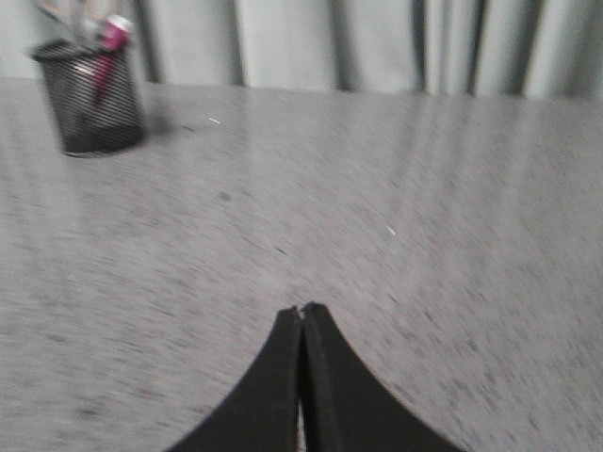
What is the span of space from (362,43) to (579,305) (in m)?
0.46

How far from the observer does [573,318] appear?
22.8 cm

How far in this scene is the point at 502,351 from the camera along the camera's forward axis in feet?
0.70

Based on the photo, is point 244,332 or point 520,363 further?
point 244,332

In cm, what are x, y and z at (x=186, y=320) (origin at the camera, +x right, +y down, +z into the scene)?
(-6.2, 5.4, 24.0)

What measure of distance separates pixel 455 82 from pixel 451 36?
5.5 centimetres

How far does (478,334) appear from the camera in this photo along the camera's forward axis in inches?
8.72

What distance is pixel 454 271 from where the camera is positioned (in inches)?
10.39

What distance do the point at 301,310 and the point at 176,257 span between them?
0.312ft

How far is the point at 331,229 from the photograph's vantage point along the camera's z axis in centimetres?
30.9

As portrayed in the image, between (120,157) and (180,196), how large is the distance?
0.11 meters

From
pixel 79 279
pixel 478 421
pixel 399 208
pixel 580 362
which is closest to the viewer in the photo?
pixel 478 421

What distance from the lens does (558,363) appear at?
0.671 ft

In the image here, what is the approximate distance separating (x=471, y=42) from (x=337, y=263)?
41.0cm

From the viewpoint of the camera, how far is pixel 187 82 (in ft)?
2.17

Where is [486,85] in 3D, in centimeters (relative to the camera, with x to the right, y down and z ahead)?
(22.3, -16.1, 57.1)

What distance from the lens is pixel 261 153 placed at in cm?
43.3

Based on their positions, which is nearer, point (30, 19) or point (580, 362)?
point (580, 362)

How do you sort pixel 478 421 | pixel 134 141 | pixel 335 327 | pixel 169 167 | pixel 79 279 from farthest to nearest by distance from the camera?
pixel 134 141 > pixel 169 167 > pixel 79 279 > pixel 478 421 > pixel 335 327

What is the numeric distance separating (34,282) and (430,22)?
0.49 m

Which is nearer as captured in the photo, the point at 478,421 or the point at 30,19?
the point at 478,421

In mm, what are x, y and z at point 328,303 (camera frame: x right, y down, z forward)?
(12, 46, 245)

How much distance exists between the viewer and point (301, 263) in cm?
27.7
